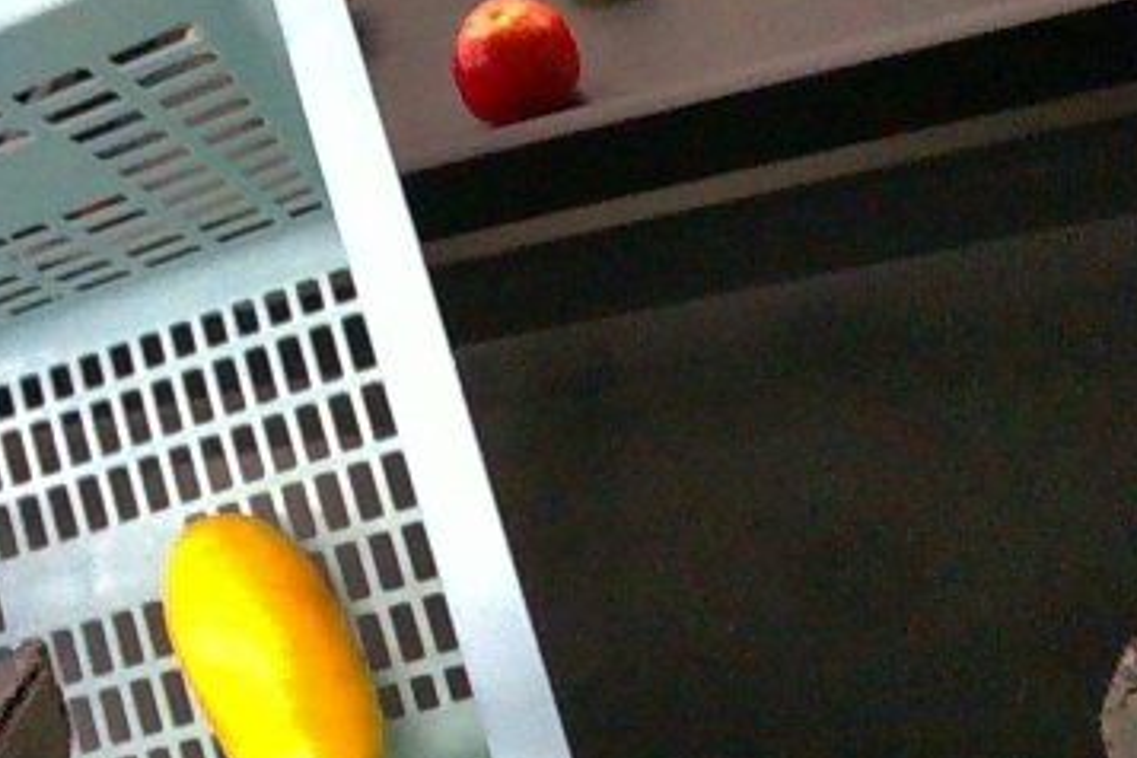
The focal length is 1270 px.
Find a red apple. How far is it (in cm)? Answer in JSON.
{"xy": [514, 55], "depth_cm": 91.8}
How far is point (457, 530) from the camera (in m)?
0.278
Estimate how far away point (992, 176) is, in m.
0.659
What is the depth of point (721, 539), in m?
0.621
